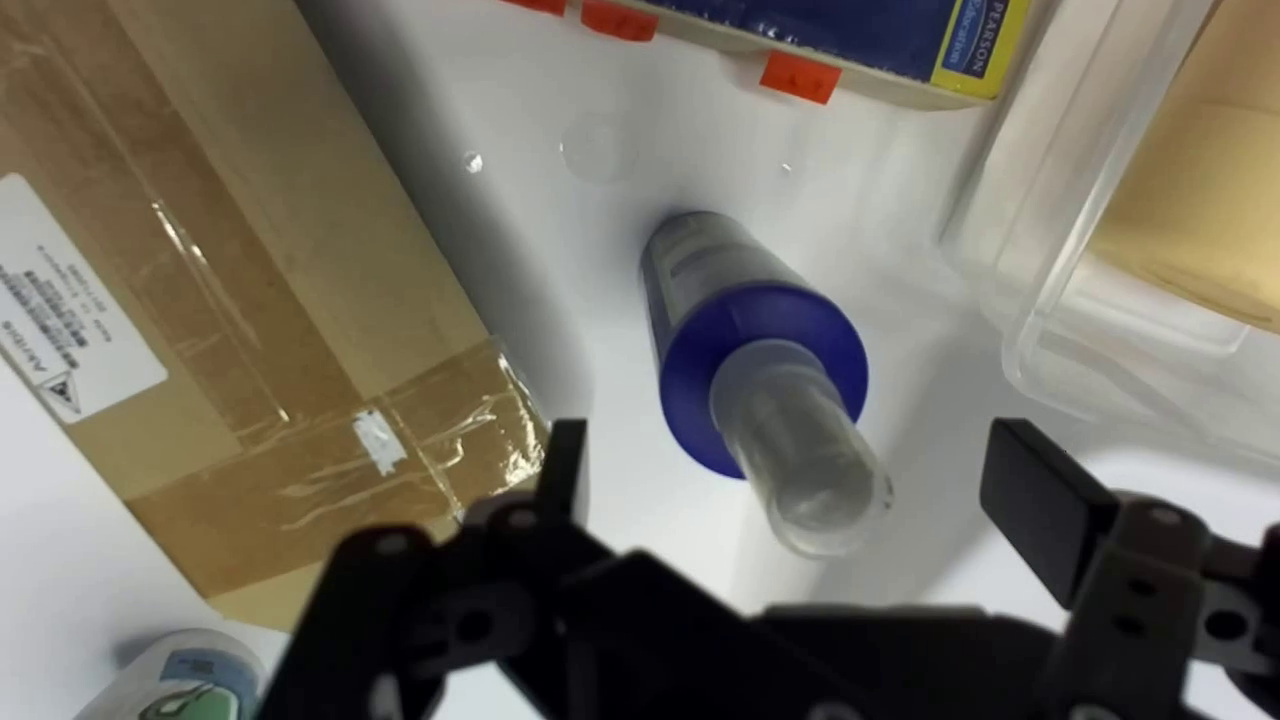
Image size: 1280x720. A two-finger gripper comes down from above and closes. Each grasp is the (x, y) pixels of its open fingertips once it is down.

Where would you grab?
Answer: [[684, 482], [884, 357]]

